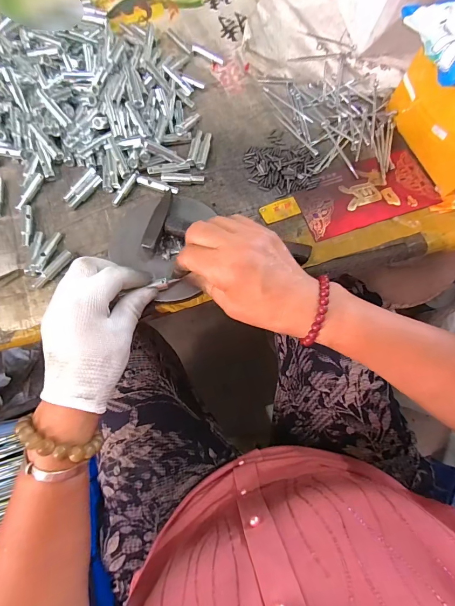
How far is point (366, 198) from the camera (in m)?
0.378
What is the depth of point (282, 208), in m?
0.372
